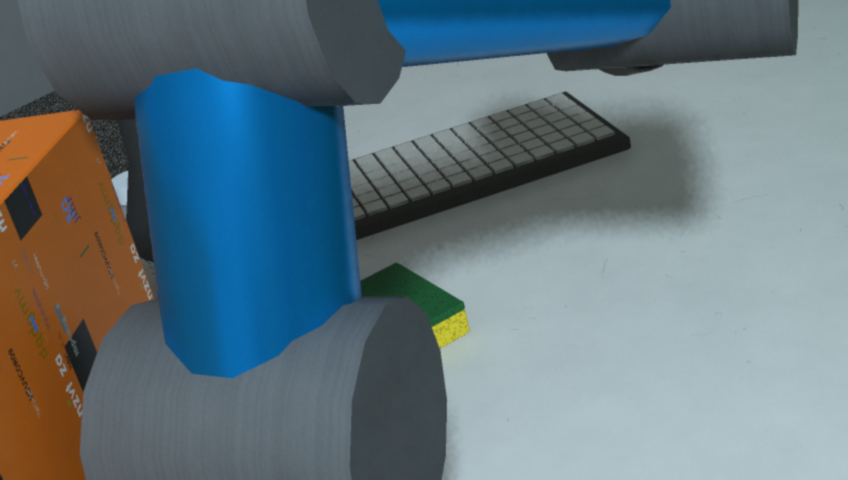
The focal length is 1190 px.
**Question:** Is the point at <245, 402> further back in the scene than the point at <570, 110>?
**Answer:** No.

**Question:** Does the point at <683, 391> or the point at <546, 154> sit farther from the camera? Tell me briefly.
**Answer:** The point at <546, 154> is farther.

**Question:** Who's closer to the camera, the point at <720, 315> or the point at <522, 107>? Tell me briefly.
**Answer:** The point at <720, 315>, by the look of it.

**Question:** What's the depth to the keyboard at <477, 161>? Tell me briefly.
**Answer:** Depth: 1.028 meters.

**Question:** how far away is the point at <690, 82> from the camera in this shot
Tell me briefly.
**Answer:** Approximately 1.127 meters.

**Question:** how far apart the point at <690, 82> and the keyboard at <477, 161>
Tell me briefly.
**Answer:** Straight line: 0.242 meters.

**Question:** What distance is there between the point at <683, 391> and the point at <720, 315>? Tell me briefly.
**Answer:** About 0.084 meters apart.

